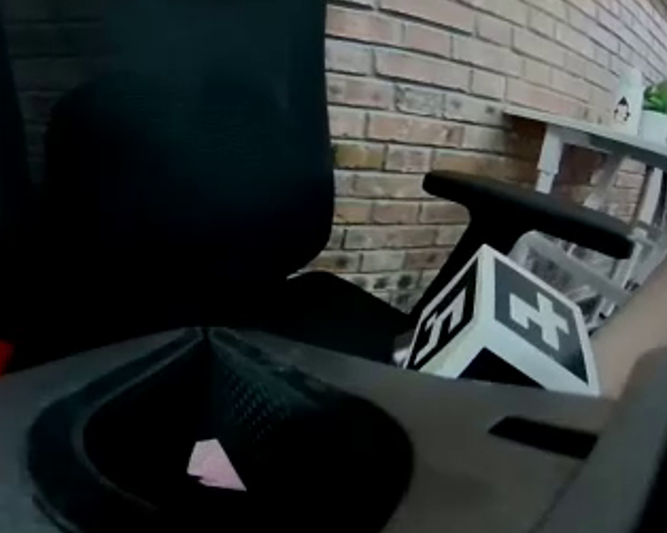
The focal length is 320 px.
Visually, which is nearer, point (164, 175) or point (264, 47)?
point (164, 175)

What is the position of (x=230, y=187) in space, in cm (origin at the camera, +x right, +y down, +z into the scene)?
(-12.2, -9.4, 37.1)

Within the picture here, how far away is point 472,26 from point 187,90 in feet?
2.11

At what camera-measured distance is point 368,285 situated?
83.0 cm

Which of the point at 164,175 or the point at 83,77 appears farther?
the point at 164,175

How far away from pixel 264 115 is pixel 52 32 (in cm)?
27.4

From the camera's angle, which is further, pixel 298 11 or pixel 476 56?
pixel 476 56

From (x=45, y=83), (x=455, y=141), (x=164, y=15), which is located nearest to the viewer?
(x=45, y=83)

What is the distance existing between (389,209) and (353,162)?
0.488ft

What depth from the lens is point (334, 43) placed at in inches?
19.43

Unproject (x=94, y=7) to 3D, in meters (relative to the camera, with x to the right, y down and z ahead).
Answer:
(-0.224, -0.259, 0.187)

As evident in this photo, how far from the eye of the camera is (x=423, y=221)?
2.611 ft

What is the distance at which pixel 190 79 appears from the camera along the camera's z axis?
29.1cm

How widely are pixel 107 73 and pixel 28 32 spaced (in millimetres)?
92

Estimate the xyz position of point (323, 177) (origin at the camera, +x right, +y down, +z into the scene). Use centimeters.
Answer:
(-1.0, -12.9, 47.0)

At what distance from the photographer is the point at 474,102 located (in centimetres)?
68.9

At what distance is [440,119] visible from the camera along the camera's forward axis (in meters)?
0.67

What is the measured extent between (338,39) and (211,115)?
326mm

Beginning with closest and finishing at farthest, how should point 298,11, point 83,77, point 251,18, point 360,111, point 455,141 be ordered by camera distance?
1. point 83,77
2. point 251,18
3. point 298,11
4. point 360,111
5. point 455,141

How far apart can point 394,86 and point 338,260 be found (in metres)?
0.38

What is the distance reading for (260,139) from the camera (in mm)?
380

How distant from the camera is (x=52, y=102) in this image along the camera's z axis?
187 mm

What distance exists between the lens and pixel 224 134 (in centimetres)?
34.2
